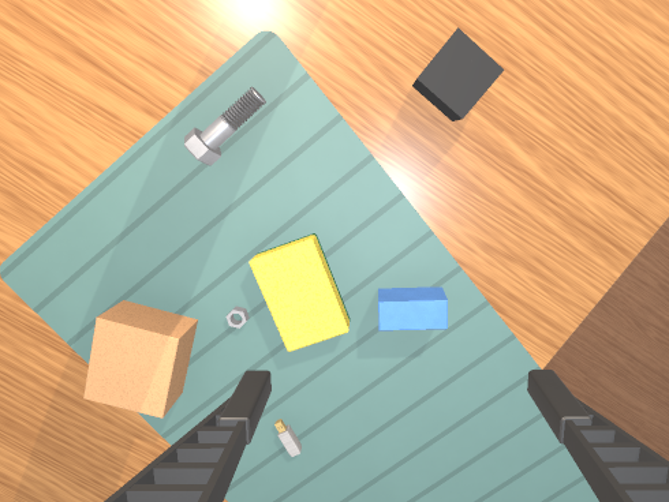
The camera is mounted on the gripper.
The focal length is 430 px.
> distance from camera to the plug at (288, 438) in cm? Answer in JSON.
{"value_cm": 49.6}
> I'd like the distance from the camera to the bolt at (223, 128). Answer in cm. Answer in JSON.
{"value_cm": 40.4}
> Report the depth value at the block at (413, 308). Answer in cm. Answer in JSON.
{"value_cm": 41.4}
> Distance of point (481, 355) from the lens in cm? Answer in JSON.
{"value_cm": 46.3}
